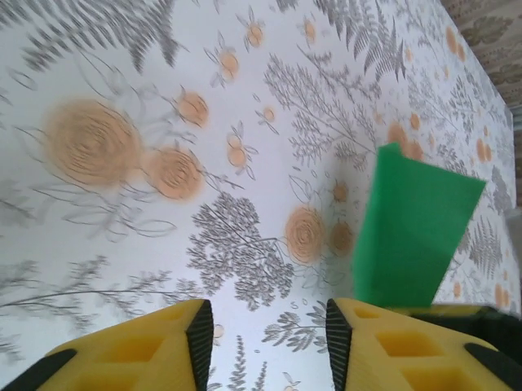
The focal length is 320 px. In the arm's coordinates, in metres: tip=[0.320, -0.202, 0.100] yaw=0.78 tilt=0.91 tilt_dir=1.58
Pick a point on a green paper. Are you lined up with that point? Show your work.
Green paper: pixel (412, 229)
Spot straight below the gripper: (154, 285)
Gap right in the image ≈ 0.148 m
Gap up in the image ≈ 0.028 m
Image right, in the arm's axes = (cos(yaw), sin(yaw)) = (cos(0.78), sin(0.78)) = (0.711, 0.703)
Image up, in the arm's axes = (-sin(yaw), cos(yaw)) = (-0.703, 0.711)
Move = gap right · image right + gap up · image up = 0.148 · (0.711, 0.703) + 0.028 · (-0.703, 0.711) = (0.086, 0.124) m
Target = tip + move = (0.320, -0.202) + (0.086, 0.124) = (0.406, -0.078) m
Length of the move = √(0.086² + 0.124²) = 0.151 m
Lined up (within 0.02 m)? 0.151 ≥ 0.02, so no
